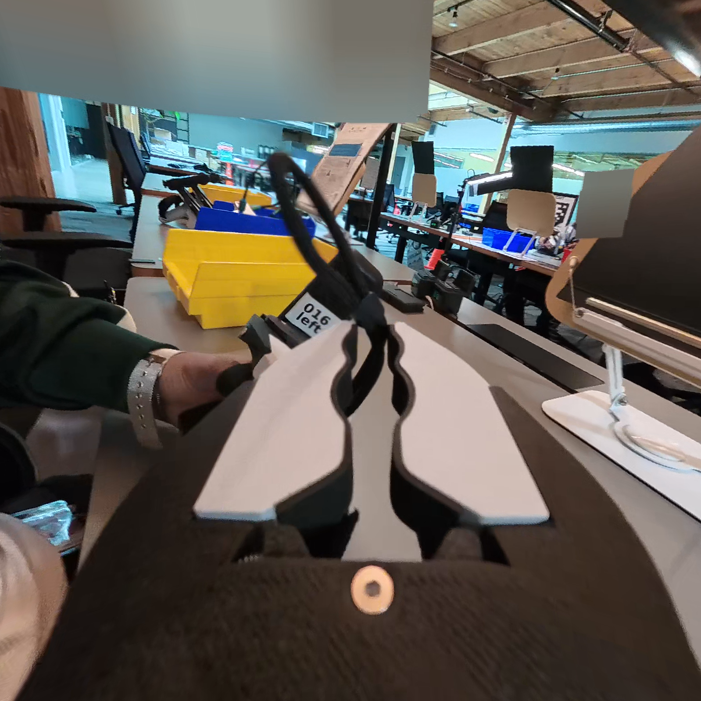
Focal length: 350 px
- the depth at the spot at (634,588)?
- 5.3 cm
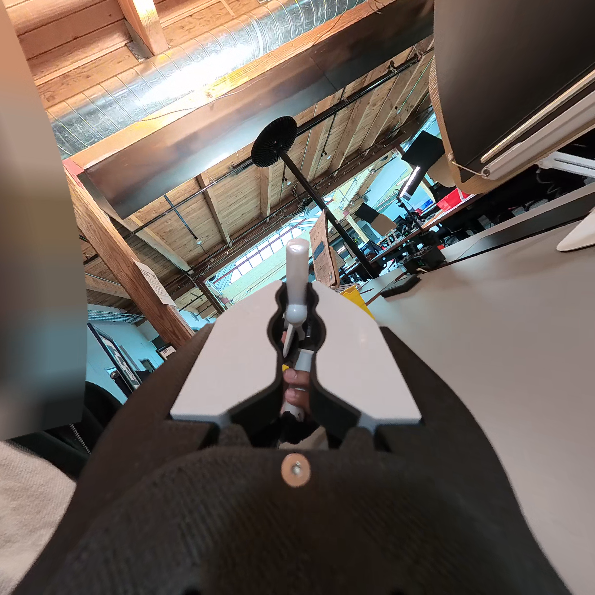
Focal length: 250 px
- the depth at the spot at (172,330)?
- 186.7 cm
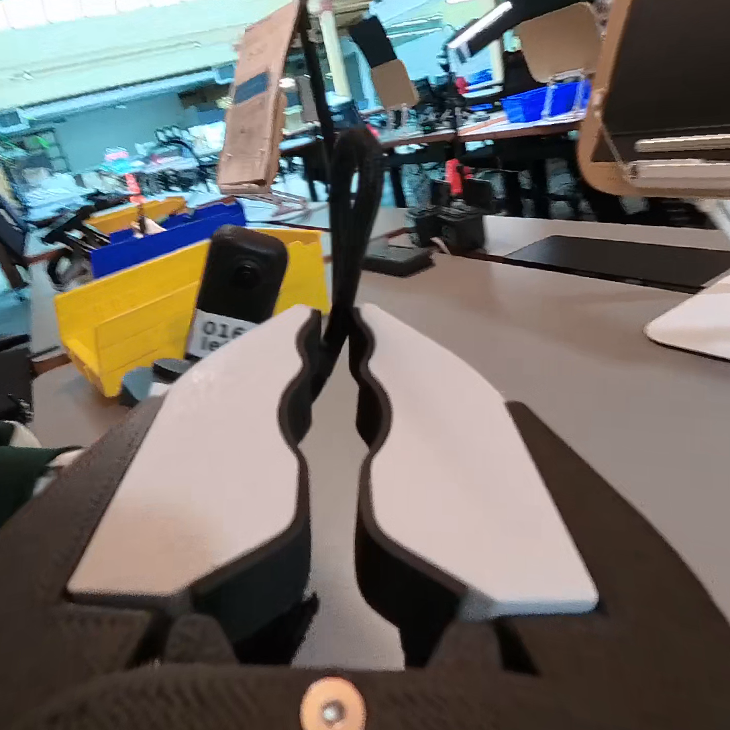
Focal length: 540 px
- the depth at the spot at (577,558)?
- 7.3 cm
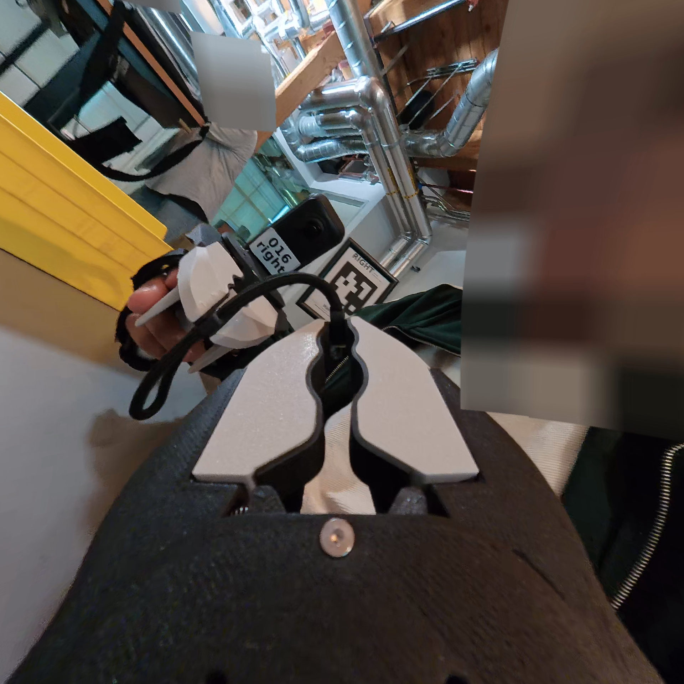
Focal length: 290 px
- the depth at the spot at (396,395)?
- 8.4 cm
